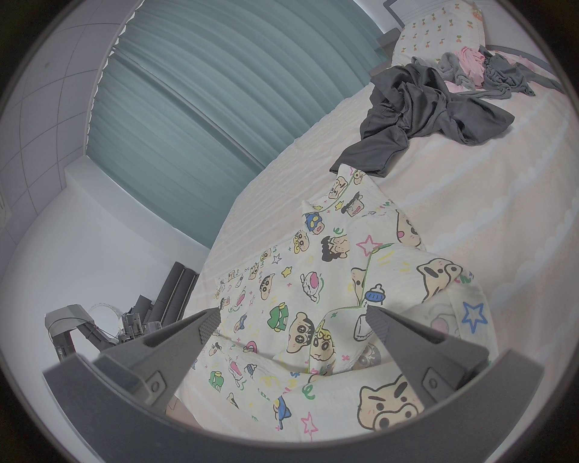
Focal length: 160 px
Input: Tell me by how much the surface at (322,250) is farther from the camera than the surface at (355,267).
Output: Around 0.081 m deeper.
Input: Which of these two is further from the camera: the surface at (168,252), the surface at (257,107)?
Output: Looks like the surface at (168,252).
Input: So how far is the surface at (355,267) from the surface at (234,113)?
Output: ~1.484 m
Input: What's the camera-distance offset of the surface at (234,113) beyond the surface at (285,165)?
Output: 0.290 m.
